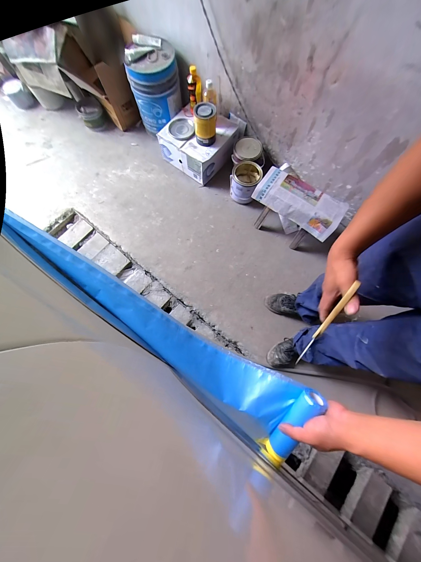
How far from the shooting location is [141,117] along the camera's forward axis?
1.153 meters

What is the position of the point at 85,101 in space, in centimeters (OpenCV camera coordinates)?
(-76.0, -109.2, 118.0)

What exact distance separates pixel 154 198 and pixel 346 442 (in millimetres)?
1225

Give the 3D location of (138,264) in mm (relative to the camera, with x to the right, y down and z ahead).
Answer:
(-389, -87, 1046)

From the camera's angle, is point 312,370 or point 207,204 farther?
point 207,204

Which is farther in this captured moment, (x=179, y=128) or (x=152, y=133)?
(x=152, y=133)

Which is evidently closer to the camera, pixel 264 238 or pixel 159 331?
pixel 159 331

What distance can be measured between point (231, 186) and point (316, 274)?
65.5 centimetres

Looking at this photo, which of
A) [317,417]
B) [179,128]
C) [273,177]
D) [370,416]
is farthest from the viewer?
[179,128]

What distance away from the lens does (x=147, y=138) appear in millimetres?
1225

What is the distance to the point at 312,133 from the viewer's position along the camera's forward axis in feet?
2.948

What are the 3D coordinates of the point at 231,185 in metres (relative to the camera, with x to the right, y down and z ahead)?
(0.112, -0.518, 1.056)

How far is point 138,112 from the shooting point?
1.139 metres

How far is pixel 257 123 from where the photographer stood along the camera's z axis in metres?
0.993

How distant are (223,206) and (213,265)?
36.4 centimetres

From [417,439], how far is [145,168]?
4.828ft

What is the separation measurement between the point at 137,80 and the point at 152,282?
98.8 cm

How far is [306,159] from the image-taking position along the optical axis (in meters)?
1.009

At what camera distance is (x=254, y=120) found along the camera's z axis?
987 millimetres

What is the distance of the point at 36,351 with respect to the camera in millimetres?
391

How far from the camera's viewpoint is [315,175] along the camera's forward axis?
103.8 cm

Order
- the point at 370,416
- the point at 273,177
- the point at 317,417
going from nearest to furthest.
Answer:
the point at 370,416 → the point at 317,417 → the point at 273,177

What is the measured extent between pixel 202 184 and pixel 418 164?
100.9 cm
